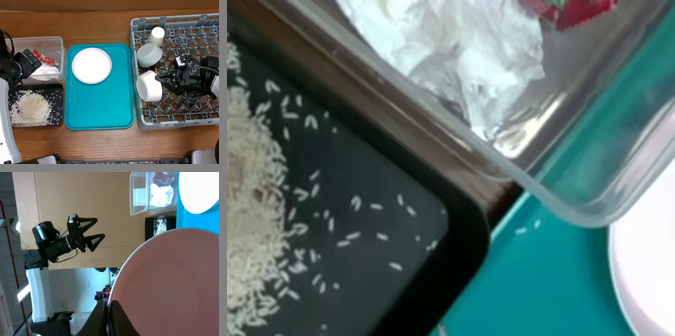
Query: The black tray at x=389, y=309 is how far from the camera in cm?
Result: 34.3 cm
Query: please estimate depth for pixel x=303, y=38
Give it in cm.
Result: 31.3 cm
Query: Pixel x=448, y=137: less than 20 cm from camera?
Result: nope
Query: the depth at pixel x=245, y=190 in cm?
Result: 31.6 cm
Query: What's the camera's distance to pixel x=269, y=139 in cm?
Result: 31.6 cm
